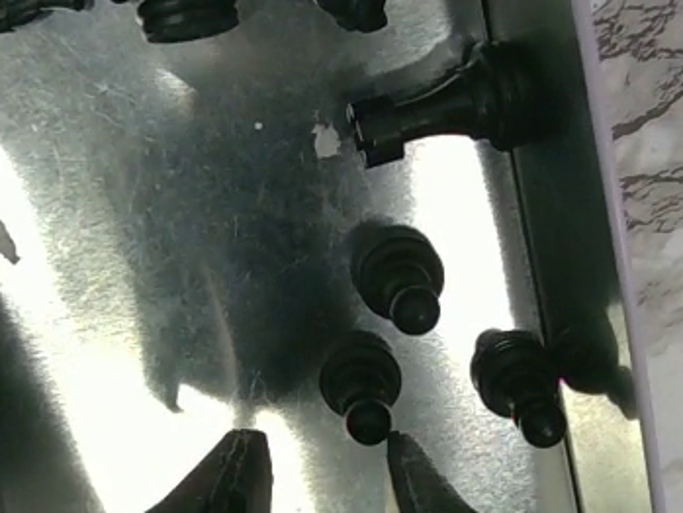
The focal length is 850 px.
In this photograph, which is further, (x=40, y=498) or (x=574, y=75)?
(x=40, y=498)

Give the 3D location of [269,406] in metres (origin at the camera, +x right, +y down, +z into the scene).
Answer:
(-0.014, 0.029, 0.164)

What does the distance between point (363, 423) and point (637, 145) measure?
0.072m

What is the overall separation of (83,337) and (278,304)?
0.036 metres

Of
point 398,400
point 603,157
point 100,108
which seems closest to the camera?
point 603,157

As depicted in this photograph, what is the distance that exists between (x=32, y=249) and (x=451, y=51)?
0.080 meters

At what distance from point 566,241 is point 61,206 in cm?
8.6

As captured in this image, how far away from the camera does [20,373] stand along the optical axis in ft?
0.515

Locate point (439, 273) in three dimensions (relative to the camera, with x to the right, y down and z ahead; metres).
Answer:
(0.018, 0.003, 0.154)

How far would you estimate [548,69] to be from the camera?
0.120m

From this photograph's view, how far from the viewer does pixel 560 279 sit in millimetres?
146

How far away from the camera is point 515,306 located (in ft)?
0.532

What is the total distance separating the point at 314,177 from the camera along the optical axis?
0.152m

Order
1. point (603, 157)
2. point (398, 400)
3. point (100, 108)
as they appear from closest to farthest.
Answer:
point (603, 157) → point (100, 108) → point (398, 400)

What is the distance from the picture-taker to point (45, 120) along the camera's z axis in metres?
0.145

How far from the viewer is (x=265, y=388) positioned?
0.534ft

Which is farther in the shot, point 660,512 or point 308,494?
point 308,494

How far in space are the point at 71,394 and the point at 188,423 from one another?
0.074ft

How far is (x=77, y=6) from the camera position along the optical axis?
0.134m

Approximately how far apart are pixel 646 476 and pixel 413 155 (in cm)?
6.7

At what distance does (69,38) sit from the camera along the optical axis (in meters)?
0.142

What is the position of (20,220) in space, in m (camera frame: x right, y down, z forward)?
(-0.056, -0.006, 0.149)

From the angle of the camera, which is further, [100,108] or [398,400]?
[398,400]
